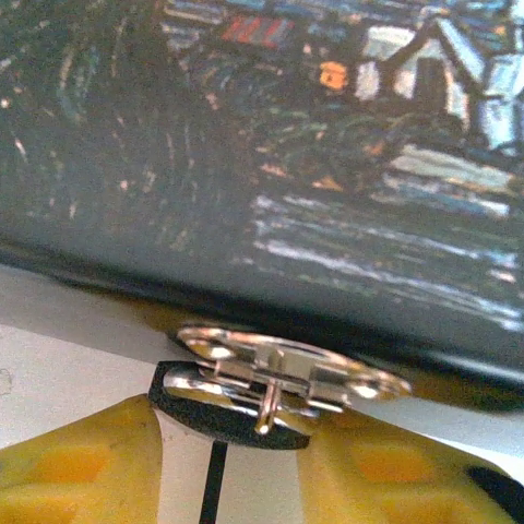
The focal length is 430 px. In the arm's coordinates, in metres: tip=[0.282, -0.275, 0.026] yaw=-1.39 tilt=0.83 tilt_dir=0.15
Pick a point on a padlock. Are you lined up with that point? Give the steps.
Padlock: pixel (247, 396)
Spot straight below the gripper: (229, 421)
Gap right in the picture: about 0.002 m
Gap up in the picture: about 0.004 m
Picture right, in the arm's axes = (cos(yaw), sin(yaw)) = (cos(-1.39), sin(-1.39)) = (0.180, -0.984)
Picture up, in the arm's axes = (-sin(yaw), cos(yaw)) = (0.984, 0.180)
Move = gap right * picture right + gap up * picture up = 0.002 * (0.180, -0.984) + 0.004 * (0.984, 0.180) = (0.004, -0.001) m
Target = tip + move = (0.282, -0.275) + (0.004, -0.001) = (0.286, -0.276) m
Distance to move = sqrt(0.004^2 + (-0.001)^2) = 0.004 m
Lined up (within 0.02 m)? 0.004 < 0.02, so yes
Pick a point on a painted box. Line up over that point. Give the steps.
Painted box: pixel (204, 143)
Spot straight below the gripper: (229, 421)
Gap right in the picture: about -0.006 m
Gap up in the picture: about 0.039 m
Picture right, in the arm's axes = (cos(yaw), sin(yaw)) = (cos(-1.39), sin(-1.39)) = (0.180, -0.984)
Picture up, in the arm's axes = (-sin(yaw), cos(yaw)) = (0.984, 0.180)
Move = gap right * picture right + gap up * picture up = -0.006 * (0.180, -0.984) + 0.039 * (0.984, 0.180) = (0.037, 0.013) m
Target = tip + move = (0.282, -0.275) + (0.037, 0.013) = (0.319, -0.262) m
Distance to move = sqrt(0.037^2 + 0.013^2) = 0.039 m
Lined up before moving (within 0.02 m)? 0.039 >= 0.02, so no
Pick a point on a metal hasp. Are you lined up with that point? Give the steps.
Metal hasp: pixel (290, 361)
Spot straight below the gripper: (229, 421)
Gap right in the picture: about 0.007 m
Gap up in the picture: about 0.008 m
Picture right, in the arm's axes = (cos(yaw), sin(yaw)) = (cos(-1.39), sin(-1.39)) = (0.180, -0.984)
Picture up, in the arm's axes = (-sin(yaw), cos(yaw)) = (0.984, 0.180)
Move = gap right * picture right + gap up * picture up = 0.007 * (0.180, -0.984) + 0.008 * (0.984, 0.180) = (0.009, -0.005) m
Target = tip + move = (0.282, -0.275) + (0.009, -0.005) = (0.291, -0.280) m
Distance to move = sqrt(0.009^2 + (-0.005)^2) = 0.010 m
Lined up (within 0.02 m)? 0.010 < 0.02, so yes
